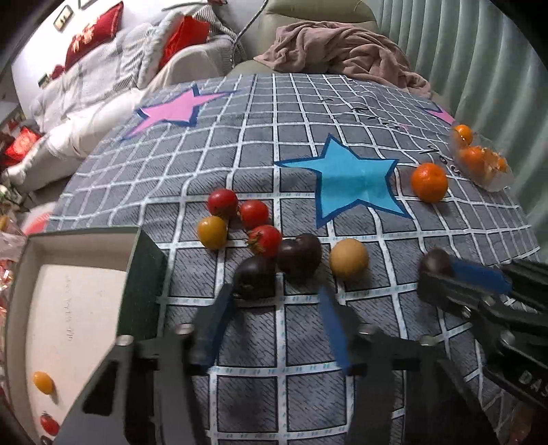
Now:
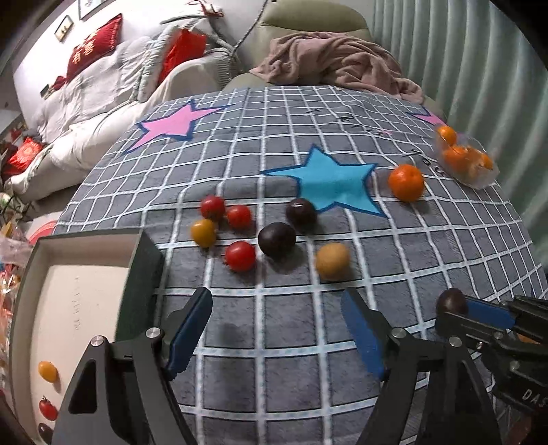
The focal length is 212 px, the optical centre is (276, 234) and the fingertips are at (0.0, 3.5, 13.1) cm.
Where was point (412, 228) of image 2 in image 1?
[435, 231]
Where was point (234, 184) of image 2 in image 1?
[245, 175]
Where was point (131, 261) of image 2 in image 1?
[129, 263]
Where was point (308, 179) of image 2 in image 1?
[327, 172]
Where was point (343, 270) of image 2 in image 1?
[365, 273]
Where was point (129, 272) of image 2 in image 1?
[127, 276]
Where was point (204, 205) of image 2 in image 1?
[213, 199]
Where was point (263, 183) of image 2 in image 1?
[278, 176]
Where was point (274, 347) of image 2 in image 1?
[297, 364]
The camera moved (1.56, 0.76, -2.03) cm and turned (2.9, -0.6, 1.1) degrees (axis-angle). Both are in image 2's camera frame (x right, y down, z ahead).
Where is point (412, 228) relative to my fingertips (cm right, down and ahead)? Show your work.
Match in image 1: (435, 231)
Lens distortion: too large to triangulate
Depth ≈ 16.9 cm
Right of the camera ≈ 12.7 cm
Down from the camera ≈ -0.5 cm
Offset = (right, down, depth) - fingertips = (12.7, -0.5, 16.9) - (0.0, 3.5, 13.1) = (12.7, -4.0, 3.8) cm
Between the fingers? no
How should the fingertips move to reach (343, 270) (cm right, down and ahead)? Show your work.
Match in image 1: (365, 273)
Lens distortion: too large to triangulate
Depth ≈ 13.5 cm
Right of the camera ≈ 4.5 cm
Down from the camera ≈ 2.4 cm
Offset = (right, down, depth) - fingertips = (4.5, 2.4, 13.5) - (0.0, 3.5, 13.1) = (4.5, -1.1, 0.4) cm
Between the fingers? maybe
